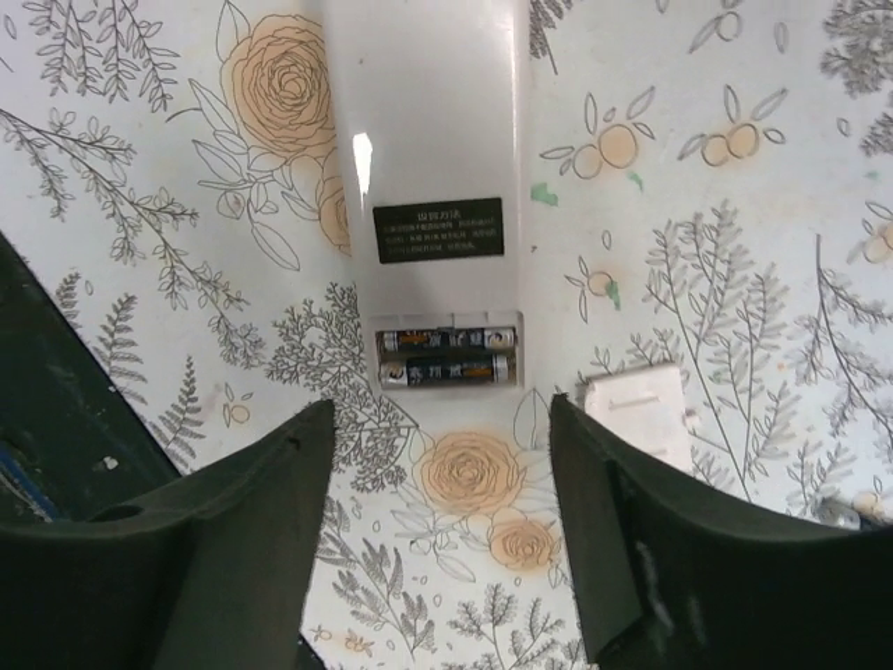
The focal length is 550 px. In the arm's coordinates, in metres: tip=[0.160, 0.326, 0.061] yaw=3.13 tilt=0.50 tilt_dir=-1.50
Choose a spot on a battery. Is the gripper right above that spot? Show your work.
Battery: pixel (426, 370)
Spot straight below the gripper: (447, 365)
Offset right in the image ~ -0.007 m
Offset up in the image ~ -0.002 m
Image right, in the arm's axes = (cos(yaw), sin(yaw)) = (cos(3.13), sin(3.13)) = (-1.000, 0.012)
Image up, in the arm's axes = (-sin(yaw), cos(yaw)) = (-0.012, -1.000)
Move = offset right * image right + offset up * image up = -0.007 * (-1.000, 0.012) + (-0.002) * (-0.012, -1.000) = (0.007, 0.002) m
New position = tip + move = (0.160, 0.326) + (0.007, 0.002) = (0.167, 0.328) m
Distance to move = sqrt(0.007**2 + 0.002**2) = 0.007 m
Lined up (within 0.02 m)? 0.007 < 0.02, so yes
